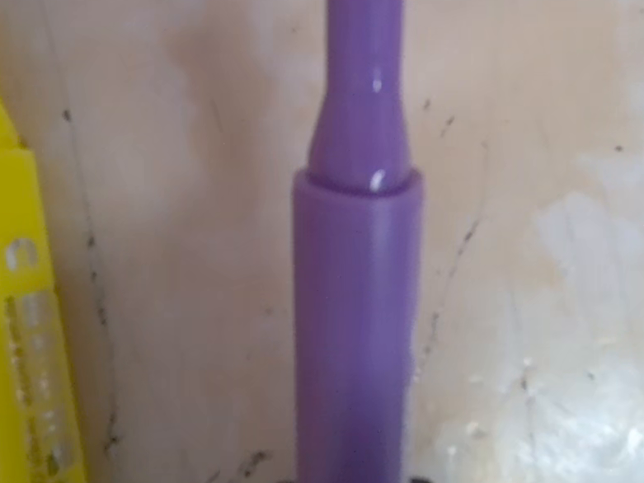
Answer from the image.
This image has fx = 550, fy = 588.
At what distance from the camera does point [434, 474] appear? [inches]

4.1 in

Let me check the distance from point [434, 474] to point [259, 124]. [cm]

6.8 cm

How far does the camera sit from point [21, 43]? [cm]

9.6 cm

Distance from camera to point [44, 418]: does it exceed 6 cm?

Yes

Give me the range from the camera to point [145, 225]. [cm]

9.9 cm

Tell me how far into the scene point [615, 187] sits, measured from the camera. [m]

0.102 m

